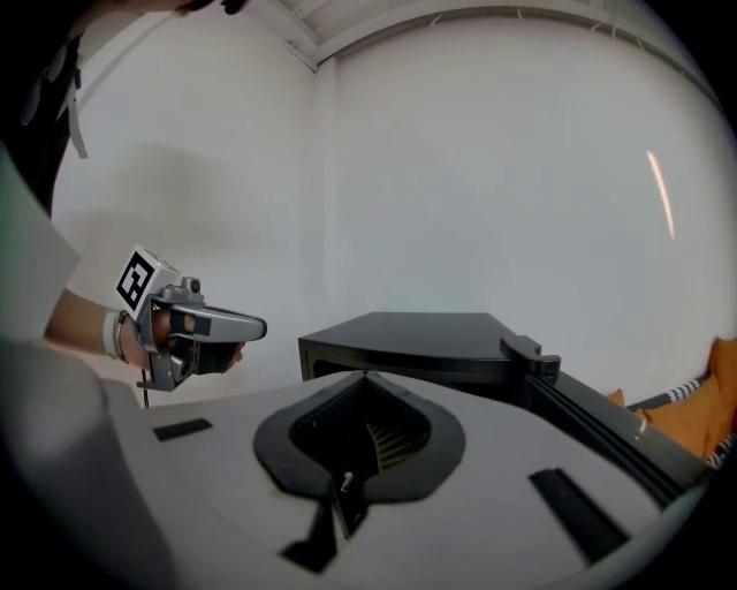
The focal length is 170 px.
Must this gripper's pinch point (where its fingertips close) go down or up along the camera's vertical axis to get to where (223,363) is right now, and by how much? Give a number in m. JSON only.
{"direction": "down", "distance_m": 0.039}

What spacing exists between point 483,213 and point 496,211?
0.150 ft

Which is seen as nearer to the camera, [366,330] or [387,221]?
[366,330]

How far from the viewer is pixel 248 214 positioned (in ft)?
1.70

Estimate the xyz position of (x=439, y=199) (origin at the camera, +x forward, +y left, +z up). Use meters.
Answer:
(0.526, -0.237, 0.306)

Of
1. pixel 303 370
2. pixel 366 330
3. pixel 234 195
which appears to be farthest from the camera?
pixel 234 195

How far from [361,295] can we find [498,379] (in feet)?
1.76

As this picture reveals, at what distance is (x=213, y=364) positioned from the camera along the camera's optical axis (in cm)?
16.5

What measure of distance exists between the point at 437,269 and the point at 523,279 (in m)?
0.28

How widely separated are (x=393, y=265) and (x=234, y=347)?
52.8 centimetres

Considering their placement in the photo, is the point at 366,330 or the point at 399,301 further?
the point at 399,301

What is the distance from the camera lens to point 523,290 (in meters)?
0.43

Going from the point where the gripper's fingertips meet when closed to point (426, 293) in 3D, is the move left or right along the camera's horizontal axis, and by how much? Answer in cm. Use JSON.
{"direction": "right", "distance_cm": 20.0}

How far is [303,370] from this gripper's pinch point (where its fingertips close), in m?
0.26

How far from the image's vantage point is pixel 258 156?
52.2 centimetres

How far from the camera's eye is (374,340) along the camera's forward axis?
304mm

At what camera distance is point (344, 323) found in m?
0.46

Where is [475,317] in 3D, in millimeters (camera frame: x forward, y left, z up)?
(435, -293, -74)

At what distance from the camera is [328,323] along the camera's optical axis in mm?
686

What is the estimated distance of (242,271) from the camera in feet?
1.66

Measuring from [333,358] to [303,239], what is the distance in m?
0.60

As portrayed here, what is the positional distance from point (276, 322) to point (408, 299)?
499 mm

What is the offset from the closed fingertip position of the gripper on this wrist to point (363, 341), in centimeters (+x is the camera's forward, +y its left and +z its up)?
(19.2, 0.3, -3.7)

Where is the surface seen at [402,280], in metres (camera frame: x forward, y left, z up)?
(0.602, -0.117, 0.035)

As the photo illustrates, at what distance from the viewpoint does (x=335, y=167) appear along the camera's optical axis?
2.272 ft

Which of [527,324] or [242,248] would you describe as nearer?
[527,324]

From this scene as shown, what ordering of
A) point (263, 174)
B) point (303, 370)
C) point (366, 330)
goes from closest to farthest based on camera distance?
1. point (303, 370)
2. point (366, 330)
3. point (263, 174)
